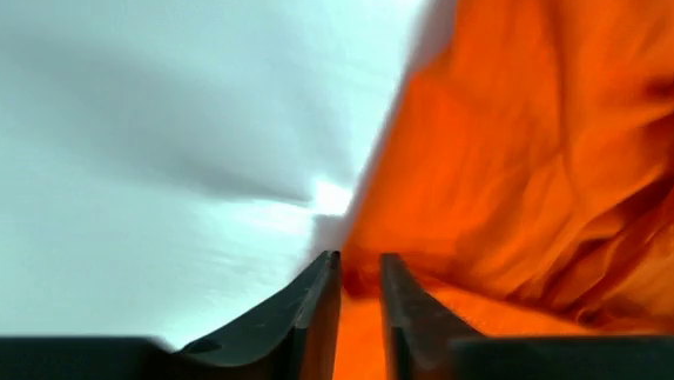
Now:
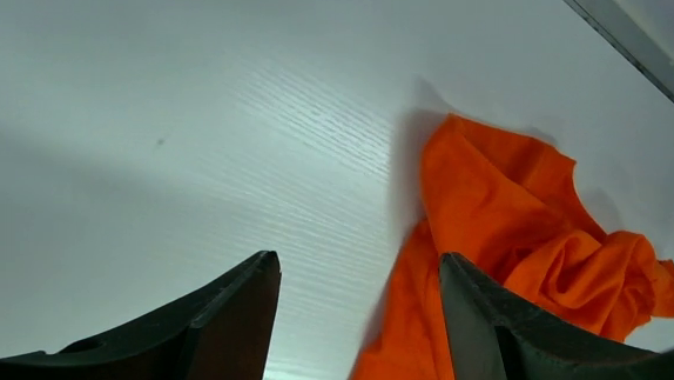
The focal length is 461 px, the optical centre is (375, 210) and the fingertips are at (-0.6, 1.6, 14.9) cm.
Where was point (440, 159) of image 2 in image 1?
out of view
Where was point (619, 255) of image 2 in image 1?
out of view
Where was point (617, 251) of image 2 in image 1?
out of view
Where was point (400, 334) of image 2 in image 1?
[494, 33]
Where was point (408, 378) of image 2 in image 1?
[501, 133]
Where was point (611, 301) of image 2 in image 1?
out of view
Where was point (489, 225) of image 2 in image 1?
out of view
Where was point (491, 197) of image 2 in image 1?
out of view
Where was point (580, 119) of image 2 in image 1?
out of view
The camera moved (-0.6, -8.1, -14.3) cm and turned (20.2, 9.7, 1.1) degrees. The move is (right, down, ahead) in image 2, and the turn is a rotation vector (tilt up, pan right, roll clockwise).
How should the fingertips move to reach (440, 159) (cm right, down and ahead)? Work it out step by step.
In image 1: out of view, so can't triangulate
Depth by eye ≈ 26.4 cm
Right of the camera = (x - centre x) * depth / focal length = (440 - 375) * 26.4 / 461 = 3.7 cm
Down from the camera = (y - centre y) * depth / focal length = (159 - 210) * 26.4 / 461 = -2.9 cm
From the fingertips = (right, down, depth) - fingertips = (3.7, -2.9, 26.4) - (-0.6, 1.6, 14.9) = (4.3, -4.5, 11.5) cm
If I closed now, would that point be between the fingertips? no
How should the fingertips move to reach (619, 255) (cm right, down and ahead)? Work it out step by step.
In image 1: out of view, so can't triangulate
Depth by eye ≈ 32.7 cm
Right of the camera ≈ 17.5 cm
Down from the camera ≈ 3.3 cm
From the fingertips = (right, down, depth) - fingertips = (17.5, 3.3, 32.7) - (-0.6, 1.6, 14.9) = (18.1, 1.7, 17.8) cm
If I closed now, would that point be between the fingertips? no
